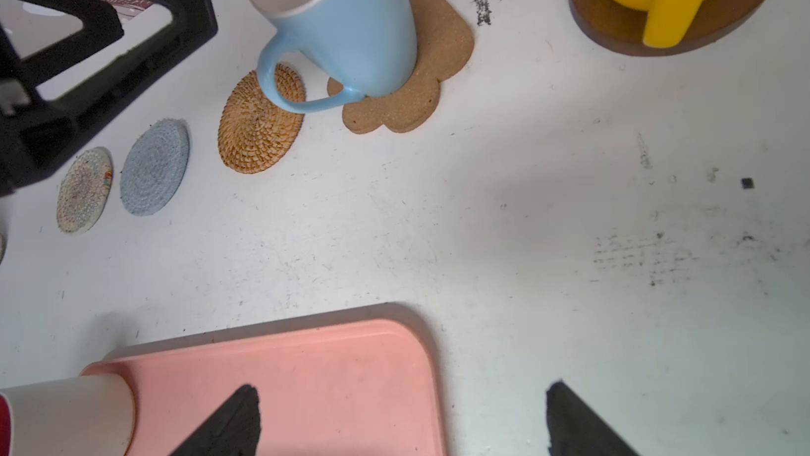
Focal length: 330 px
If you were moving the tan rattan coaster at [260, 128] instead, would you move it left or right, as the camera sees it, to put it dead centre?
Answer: right
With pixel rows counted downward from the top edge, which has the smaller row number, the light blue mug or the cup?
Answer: the light blue mug
